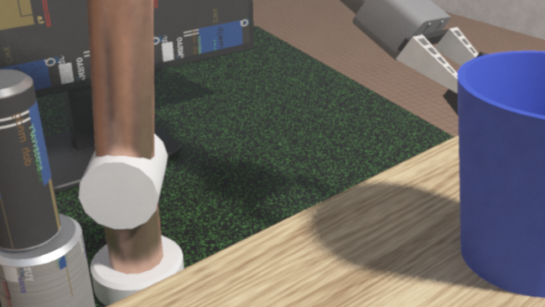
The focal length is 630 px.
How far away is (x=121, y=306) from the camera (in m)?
0.272

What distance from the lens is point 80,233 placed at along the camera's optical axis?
512mm

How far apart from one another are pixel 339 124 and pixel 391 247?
0.728 meters

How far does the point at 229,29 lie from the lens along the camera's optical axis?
39.25 inches

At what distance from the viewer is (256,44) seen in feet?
4.651

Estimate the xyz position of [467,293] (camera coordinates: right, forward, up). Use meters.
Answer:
(0.086, 0.280, -0.062)

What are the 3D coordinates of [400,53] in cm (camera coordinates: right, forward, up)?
(11.5, 56.4, 9.0)

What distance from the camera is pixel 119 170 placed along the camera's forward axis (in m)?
0.564

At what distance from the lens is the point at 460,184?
286 millimetres

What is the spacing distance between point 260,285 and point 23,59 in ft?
2.167

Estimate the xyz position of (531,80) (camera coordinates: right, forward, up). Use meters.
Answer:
(0.122, 0.299, 0.034)

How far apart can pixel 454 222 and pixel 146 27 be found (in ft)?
1.050

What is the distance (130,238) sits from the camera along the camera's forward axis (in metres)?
0.614

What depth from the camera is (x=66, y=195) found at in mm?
837

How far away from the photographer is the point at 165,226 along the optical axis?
77.0 cm

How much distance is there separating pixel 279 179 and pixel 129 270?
29.7 centimetres
